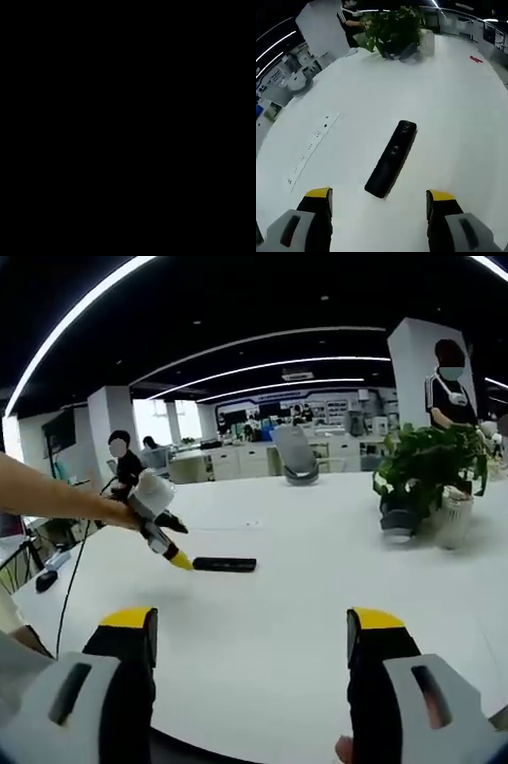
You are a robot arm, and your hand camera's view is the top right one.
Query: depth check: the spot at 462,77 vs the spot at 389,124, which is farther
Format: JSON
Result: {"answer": "spot at 462,77"}
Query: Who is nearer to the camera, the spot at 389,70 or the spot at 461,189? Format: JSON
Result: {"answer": "spot at 461,189"}
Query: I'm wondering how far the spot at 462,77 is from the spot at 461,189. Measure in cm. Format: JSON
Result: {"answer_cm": 36.7}
